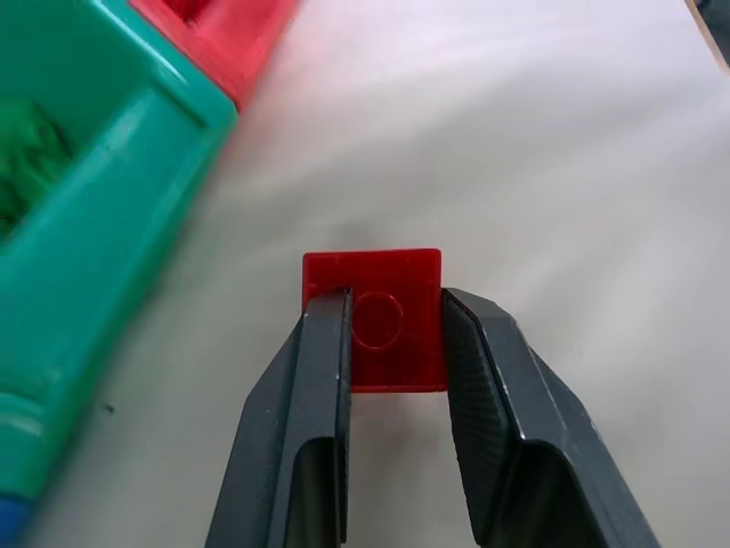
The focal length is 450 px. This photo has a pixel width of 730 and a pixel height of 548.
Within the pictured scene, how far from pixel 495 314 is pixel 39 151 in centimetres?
17.1

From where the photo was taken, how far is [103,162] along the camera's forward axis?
121mm

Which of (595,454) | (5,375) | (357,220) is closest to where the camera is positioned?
(595,454)

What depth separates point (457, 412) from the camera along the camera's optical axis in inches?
3.23

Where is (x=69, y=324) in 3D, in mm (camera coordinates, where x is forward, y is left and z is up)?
(107, 71, -12)

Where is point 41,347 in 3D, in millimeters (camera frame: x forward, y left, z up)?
(102, 74, -16)

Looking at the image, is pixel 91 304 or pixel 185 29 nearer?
pixel 91 304

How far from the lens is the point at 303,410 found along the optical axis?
0.202 ft

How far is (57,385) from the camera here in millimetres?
101

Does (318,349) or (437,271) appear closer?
(318,349)

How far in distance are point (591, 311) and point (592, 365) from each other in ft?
0.065

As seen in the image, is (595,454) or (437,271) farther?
(437,271)

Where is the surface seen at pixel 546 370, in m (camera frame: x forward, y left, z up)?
(0.066, -0.027, -0.014)

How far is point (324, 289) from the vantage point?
0.323ft

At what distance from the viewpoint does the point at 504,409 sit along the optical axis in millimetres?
62

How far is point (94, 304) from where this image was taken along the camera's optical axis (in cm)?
11.2

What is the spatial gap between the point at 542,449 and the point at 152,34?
5.73 inches

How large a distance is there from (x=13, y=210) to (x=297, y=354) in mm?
143

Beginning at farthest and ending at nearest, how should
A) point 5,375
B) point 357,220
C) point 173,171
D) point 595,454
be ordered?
point 357,220
point 173,171
point 5,375
point 595,454

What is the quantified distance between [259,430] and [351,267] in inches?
1.77

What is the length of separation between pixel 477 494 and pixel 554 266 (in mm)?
101

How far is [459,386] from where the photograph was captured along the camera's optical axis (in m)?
0.082

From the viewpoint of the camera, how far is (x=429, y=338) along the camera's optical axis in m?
0.095
